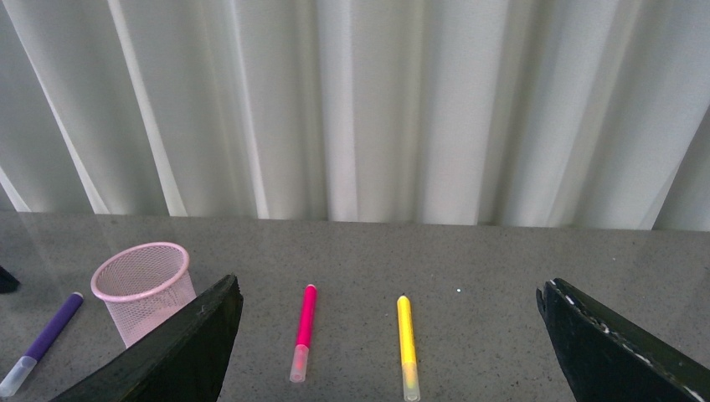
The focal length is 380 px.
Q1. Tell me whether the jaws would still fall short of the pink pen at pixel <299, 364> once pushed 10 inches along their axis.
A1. no

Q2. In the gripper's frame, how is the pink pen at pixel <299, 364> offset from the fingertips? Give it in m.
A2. left by 0.064 metres, then down by 0.268 metres, then forward by 0.183 metres

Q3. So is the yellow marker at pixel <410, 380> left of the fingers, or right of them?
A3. right

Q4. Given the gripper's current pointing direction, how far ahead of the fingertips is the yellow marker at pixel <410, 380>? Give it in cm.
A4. 16.3 centimetres

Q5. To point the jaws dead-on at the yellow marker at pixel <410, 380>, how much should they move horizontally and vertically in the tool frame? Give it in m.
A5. right by 0.048 metres, then down by 0.265 metres

